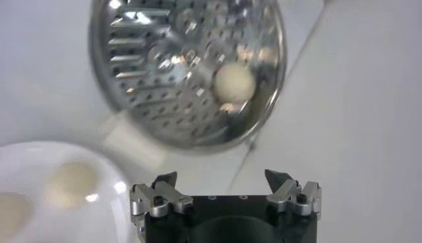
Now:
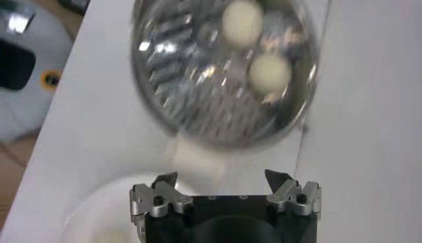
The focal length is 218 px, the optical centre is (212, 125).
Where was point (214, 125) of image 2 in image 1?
[164, 116]
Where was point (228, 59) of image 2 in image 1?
[198, 56]
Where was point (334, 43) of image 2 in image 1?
[300, 77]
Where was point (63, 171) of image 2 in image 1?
out of view
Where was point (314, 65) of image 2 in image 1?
[276, 91]
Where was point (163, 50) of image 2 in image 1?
[135, 17]
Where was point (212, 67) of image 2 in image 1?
[181, 56]
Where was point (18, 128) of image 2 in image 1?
out of view
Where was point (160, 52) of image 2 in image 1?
[131, 18]
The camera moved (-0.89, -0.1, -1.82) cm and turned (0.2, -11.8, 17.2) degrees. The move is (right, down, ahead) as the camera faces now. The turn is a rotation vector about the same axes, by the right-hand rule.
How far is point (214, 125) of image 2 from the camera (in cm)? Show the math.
In image 1: (164, 116)
Lens distortion: small
With the camera's turn undone = (164, 116) rotated by (-0.2, 11.8, -17.2) degrees = (209, 125)
Shift in x = 209 − 214 = -5 px, too small to triangulate
Depth ≈ 36.9 cm
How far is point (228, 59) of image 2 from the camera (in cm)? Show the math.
In image 1: (198, 56)
Lens distortion: small
With the camera's turn undone = (198, 56) rotated by (-0.2, 11.8, -17.2) degrees = (223, 57)
Shift in x = 223 − 228 = -5 px, too small to triangulate
Depth ≈ 38.3 cm
